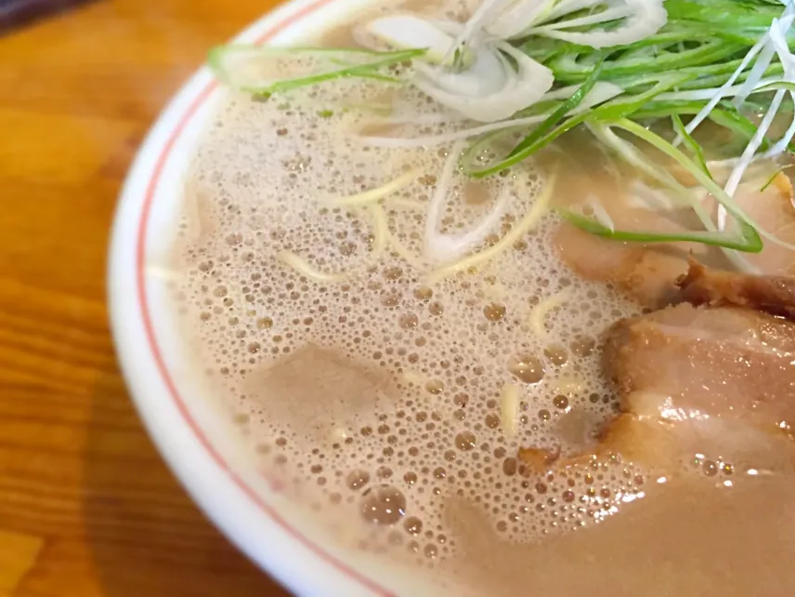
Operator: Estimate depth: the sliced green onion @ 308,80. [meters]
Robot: Approximately 0.269 m.
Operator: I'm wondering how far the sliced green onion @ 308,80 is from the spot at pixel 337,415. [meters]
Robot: Roughly 0.083 m in a straight line.
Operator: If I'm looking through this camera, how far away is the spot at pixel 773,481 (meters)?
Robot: The spot at pixel 773,481 sits about 0.218 m away.
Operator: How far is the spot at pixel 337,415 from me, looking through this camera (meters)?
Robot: Maybe 0.224 m.
